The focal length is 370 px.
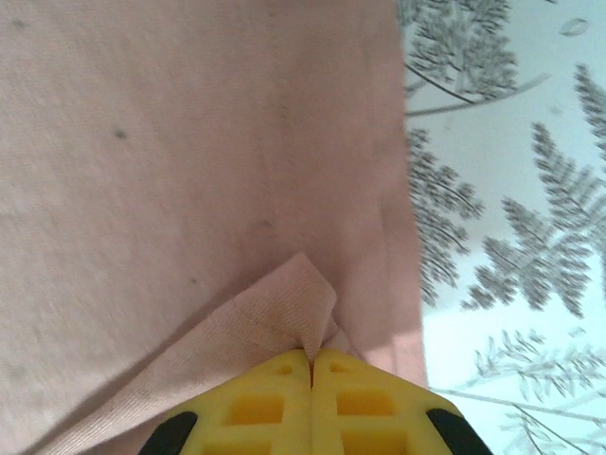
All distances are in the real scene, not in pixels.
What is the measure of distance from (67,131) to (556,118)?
121mm

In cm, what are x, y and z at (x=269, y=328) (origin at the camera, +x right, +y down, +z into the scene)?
(-0.9, 2.5, 9.3)

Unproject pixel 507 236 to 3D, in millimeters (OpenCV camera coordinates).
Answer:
(57, 3, 104)

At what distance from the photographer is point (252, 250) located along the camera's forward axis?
94 mm

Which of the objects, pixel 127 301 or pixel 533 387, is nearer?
pixel 127 301

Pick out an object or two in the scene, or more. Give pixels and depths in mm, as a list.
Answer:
- pink hem (284, 303): 92 mm

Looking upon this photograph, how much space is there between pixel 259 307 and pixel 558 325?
92 mm

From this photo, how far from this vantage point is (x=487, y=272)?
0.10m

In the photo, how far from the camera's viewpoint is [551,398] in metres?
0.12

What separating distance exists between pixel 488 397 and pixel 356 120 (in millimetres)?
95

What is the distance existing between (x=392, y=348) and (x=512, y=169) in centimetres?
6.0

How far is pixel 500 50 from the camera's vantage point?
92 millimetres

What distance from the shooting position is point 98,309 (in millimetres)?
91

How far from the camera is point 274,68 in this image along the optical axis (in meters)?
0.09

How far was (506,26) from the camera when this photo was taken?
0.297ft

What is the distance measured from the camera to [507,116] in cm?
9.6

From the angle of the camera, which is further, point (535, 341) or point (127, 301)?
point (535, 341)
